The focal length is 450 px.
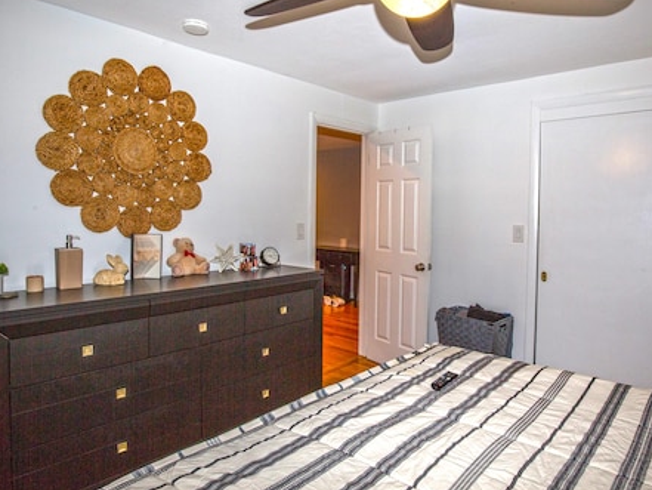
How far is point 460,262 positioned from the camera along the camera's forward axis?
353cm

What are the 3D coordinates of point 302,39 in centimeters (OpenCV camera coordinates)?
(-13, -116, 247)

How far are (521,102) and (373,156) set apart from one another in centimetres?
128

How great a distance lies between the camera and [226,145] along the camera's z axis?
115 inches

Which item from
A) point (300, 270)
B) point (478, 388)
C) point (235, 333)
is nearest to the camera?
point (478, 388)

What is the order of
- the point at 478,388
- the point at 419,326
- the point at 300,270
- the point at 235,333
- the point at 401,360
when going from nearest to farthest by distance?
the point at 478,388, the point at 401,360, the point at 235,333, the point at 300,270, the point at 419,326

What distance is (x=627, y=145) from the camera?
2.73 meters

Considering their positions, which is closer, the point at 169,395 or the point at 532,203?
the point at 169,395

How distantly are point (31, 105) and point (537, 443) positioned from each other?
2490 mm

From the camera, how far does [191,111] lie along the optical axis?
8.87ft

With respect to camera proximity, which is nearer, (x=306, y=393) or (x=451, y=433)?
(x=451, y=433)

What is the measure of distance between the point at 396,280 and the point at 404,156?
3.41 ft

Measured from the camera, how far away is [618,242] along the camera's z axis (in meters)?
2.81

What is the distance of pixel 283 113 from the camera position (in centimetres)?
325

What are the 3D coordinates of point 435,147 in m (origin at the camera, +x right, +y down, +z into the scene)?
(0.92, -0.82, 3.65)

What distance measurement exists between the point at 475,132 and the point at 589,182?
91 centimetres

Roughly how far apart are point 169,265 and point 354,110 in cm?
205

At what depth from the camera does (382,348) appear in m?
3.91

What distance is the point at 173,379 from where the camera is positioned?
88.0 inches

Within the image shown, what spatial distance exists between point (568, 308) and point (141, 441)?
271 centimetres

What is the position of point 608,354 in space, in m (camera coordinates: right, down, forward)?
(1.87, 0.72, 2.89)

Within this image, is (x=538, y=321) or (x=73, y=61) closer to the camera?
(x=73, y=61)

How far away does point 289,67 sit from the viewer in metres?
3.00
